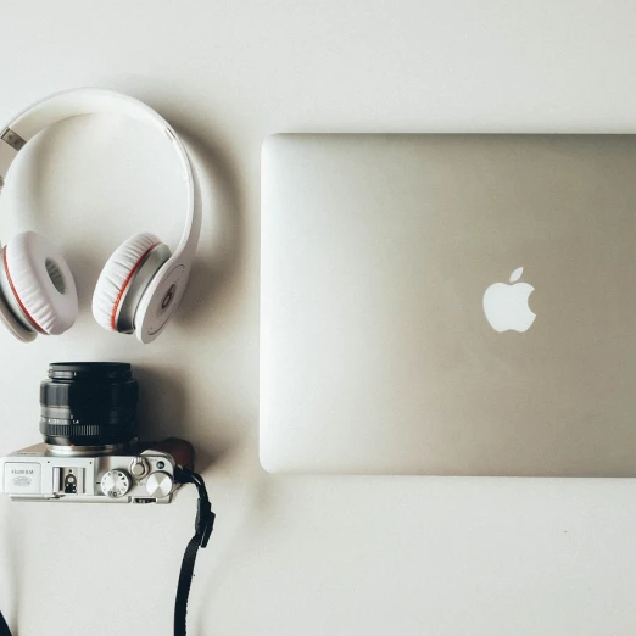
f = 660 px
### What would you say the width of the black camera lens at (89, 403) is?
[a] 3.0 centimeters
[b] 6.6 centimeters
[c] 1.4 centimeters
b

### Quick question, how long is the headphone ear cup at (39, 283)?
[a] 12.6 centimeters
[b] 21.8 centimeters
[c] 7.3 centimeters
c

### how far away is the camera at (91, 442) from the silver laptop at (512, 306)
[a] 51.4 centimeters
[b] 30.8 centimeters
b

